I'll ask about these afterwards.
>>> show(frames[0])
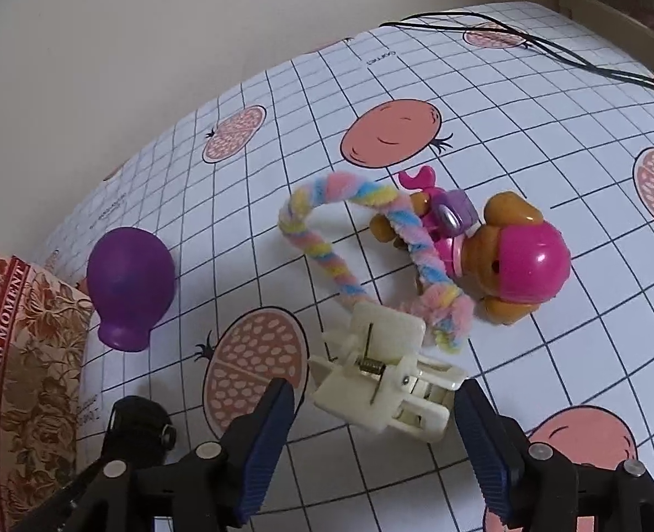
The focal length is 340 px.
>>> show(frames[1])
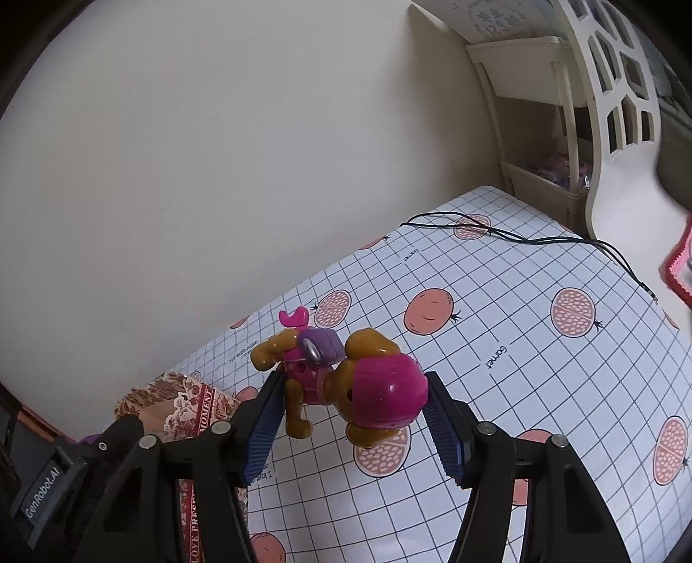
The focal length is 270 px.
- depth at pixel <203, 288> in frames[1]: 0.451 m
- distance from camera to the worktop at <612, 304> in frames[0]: 0.112 m
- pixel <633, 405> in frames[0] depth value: 0.089 m
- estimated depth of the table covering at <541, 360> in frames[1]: 0.221 m
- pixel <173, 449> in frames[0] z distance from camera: 0.151 m
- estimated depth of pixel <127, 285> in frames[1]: 0.374 m
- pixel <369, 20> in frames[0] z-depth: 0.344 m
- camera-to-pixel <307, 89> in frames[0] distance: 0.270 m
